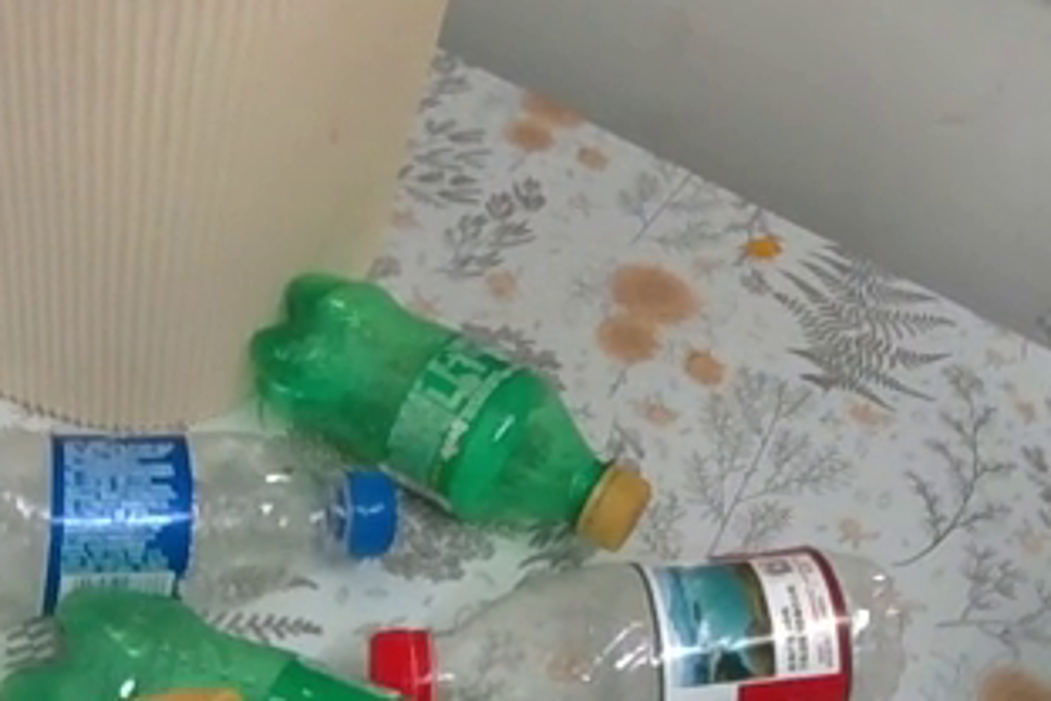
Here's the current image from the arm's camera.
Width-wise, the green bottle near [395, 389] comes in at 5.7 cm.
The distance of the blue cap near [365, 500] from the green bottle near [395, 389] is about 4.9 cm.
The green bottle near [395, 389] lies at roughly 49.3 cm from the camera.
The length of the green bottle near [395, 389] is about 15.9 cm.
